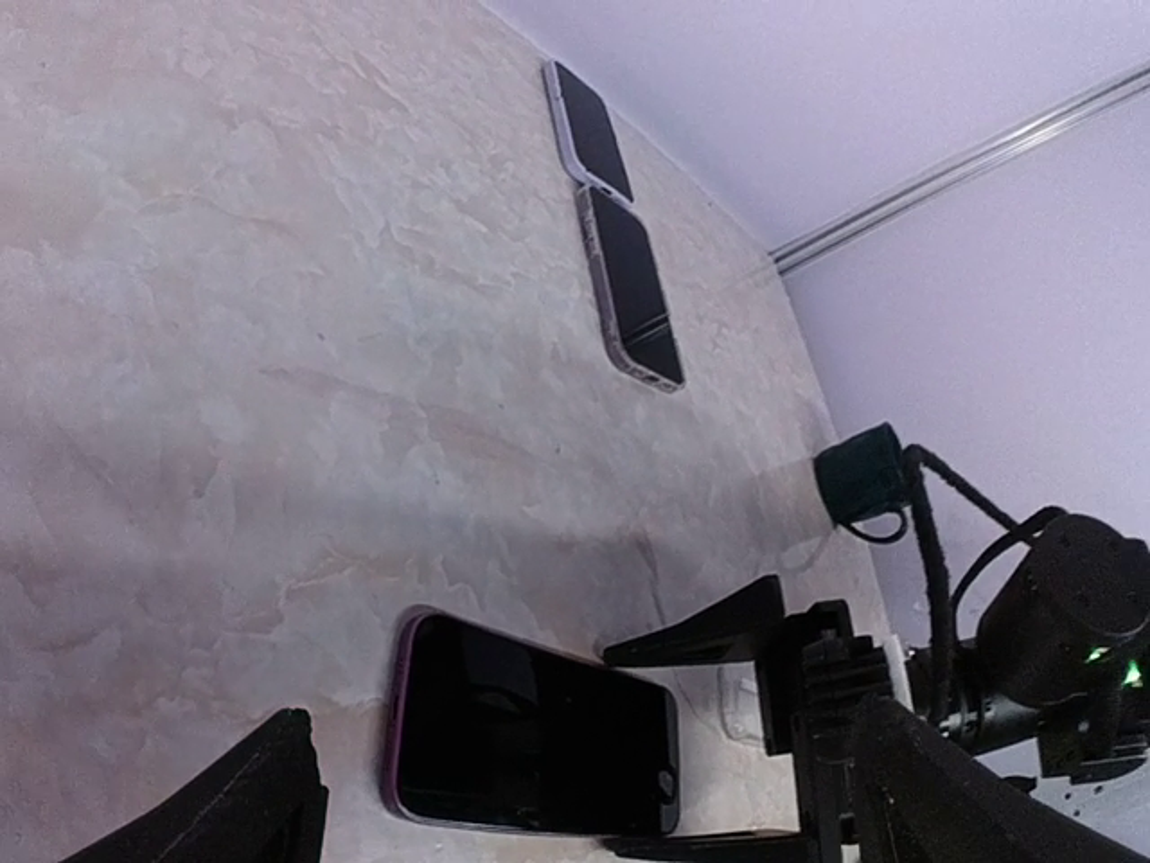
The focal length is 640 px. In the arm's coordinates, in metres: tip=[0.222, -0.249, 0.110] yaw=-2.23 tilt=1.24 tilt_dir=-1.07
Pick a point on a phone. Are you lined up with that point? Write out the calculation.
Phone: pixel (516, 736)
Spot straight below the gripper: (301, 755)
Error right in the picture ≈ 0.079 m
Error up in the picture ≈ 0.017 m
Picture right, in the arm's axes = (cos(yaw), sin(yaw)) = (cos(-2.23), sin(-2.23)) = (-0.612, -0.790)
Picture up, in the arm's axes = (-sin(yaw), cos(yaw)) = (0.790, -0.612)
Move = error right × picture right + error up × picture up = 0.079 × (-0.612, -0.790) + 0.017 × (0.790, -0.612) = (-0.035, -0.073) m
Goal = tip + move = (0.222, -0.249) + (-0.035, -0.073) = (0.187, -0.322) m
Length of the move = √((-0.035)² + (-0.073)²) = 0.081 m
Lined up (within 0.02 m)? 0.081 ≥ 0.02, so no
